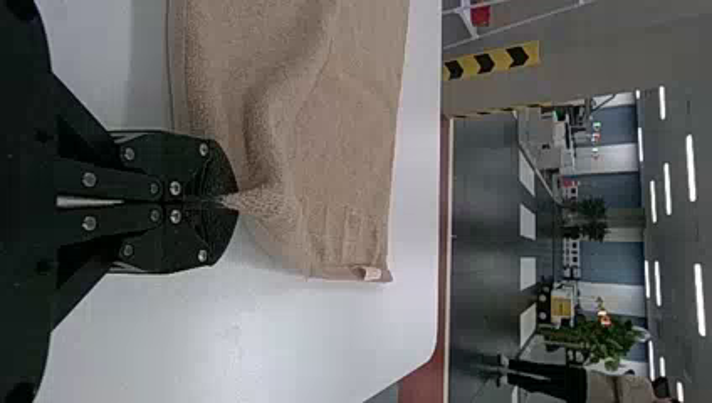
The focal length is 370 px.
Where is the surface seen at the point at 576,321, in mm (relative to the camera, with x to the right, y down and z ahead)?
(4882, 2763, 8203)

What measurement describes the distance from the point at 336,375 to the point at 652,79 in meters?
2.765

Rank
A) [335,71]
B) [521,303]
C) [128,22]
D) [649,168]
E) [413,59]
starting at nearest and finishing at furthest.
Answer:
[128,22] < [335,71] < [413,59] < [521,303] < [649,168]

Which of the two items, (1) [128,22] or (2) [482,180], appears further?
(2) [482,180]

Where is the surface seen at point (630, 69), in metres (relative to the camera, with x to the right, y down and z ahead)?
(1.584, -0.767, 2.127)

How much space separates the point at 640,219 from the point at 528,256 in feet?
26.844

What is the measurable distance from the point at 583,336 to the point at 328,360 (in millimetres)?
8719

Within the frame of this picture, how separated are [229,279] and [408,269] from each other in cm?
29.2

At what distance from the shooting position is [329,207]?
1.172ft

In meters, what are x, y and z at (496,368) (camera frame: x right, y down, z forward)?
(1.678, 2.104, 4.515)

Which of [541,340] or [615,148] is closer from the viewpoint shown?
[541,340]

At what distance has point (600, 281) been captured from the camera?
13014 mm

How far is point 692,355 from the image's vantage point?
23.152 feet

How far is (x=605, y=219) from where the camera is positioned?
42.267 ft

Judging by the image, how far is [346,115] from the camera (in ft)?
1.248

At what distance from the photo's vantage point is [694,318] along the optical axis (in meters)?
6.869

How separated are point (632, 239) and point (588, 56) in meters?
13.571

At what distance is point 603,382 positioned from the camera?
12.714ft

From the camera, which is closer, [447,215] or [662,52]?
[662,52]

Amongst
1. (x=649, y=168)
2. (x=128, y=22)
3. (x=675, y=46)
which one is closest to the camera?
(x=128, y=22)

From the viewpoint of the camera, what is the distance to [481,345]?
3929mm

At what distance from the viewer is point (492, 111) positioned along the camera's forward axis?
9.379 ft

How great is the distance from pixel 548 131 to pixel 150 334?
7.450m
